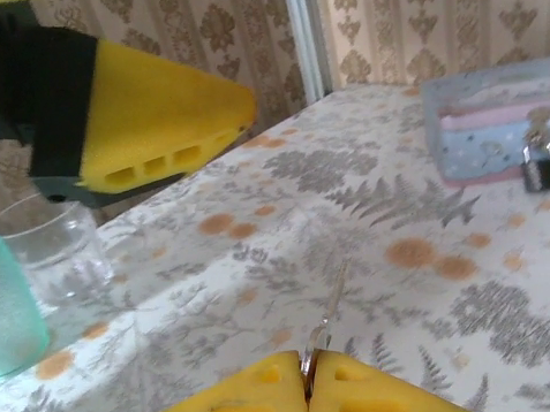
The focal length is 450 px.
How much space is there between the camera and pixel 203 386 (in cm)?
31.0

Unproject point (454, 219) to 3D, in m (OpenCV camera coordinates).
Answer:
(0.163, 0.012, 0.399)

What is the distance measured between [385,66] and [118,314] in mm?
592

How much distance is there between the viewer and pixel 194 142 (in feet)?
0.514

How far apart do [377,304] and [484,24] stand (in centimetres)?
48.1

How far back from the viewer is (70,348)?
0.379 metres

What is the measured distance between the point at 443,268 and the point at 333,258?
0.093 metres

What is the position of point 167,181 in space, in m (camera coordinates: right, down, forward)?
(-0.040, -0.009, 0.172)

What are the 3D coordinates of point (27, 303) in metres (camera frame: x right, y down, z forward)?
(-0.198, 0.078, 0.369)

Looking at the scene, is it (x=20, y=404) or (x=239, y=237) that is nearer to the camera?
(x=20, y=404)

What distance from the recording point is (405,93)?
0.710 meters

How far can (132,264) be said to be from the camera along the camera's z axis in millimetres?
469

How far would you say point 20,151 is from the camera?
0.556 metres

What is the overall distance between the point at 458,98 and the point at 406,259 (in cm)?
18.2

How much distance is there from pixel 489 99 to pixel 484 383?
0.906 feet

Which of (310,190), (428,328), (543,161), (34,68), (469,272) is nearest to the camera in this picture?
(34,68)

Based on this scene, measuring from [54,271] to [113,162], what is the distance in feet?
1.022

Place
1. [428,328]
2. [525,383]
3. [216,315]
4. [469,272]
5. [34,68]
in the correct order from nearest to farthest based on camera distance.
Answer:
[34,68] < [525,383] < [428,328] < [469,272] < [216,315]

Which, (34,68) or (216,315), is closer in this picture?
(34,68)

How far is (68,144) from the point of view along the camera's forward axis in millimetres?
149

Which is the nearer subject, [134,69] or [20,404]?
[134,69]

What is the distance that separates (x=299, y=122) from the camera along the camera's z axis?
708 millimetres

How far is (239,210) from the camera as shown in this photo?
0.511m
